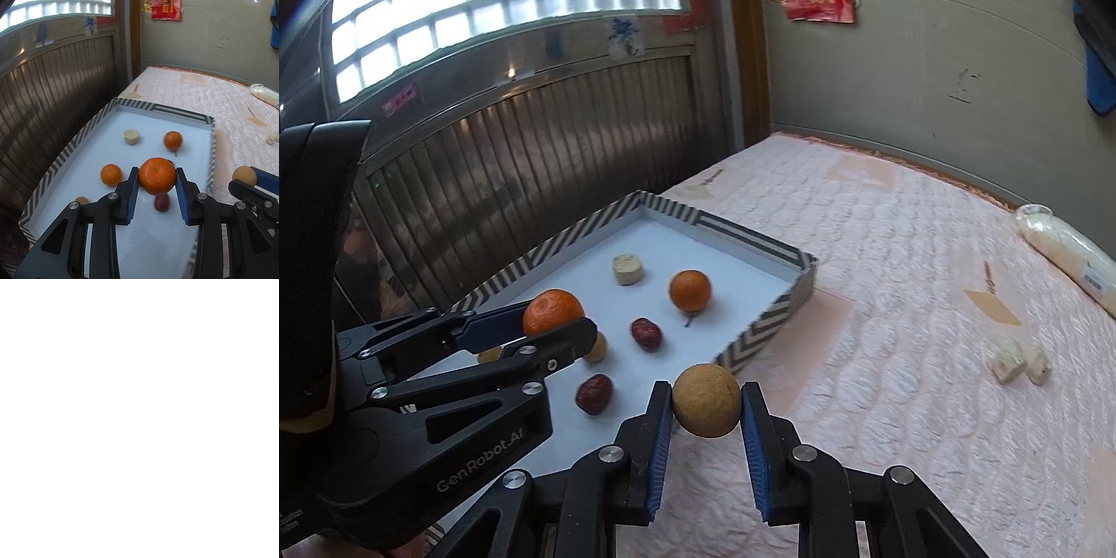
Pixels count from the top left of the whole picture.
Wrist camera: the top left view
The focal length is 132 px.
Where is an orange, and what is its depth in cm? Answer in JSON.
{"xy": [157, 178], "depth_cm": 10.1}
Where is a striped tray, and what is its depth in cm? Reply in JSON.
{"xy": [89, 126], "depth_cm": 22.6}
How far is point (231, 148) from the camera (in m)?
0.24
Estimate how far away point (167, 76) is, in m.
0.49
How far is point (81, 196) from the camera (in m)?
0.16
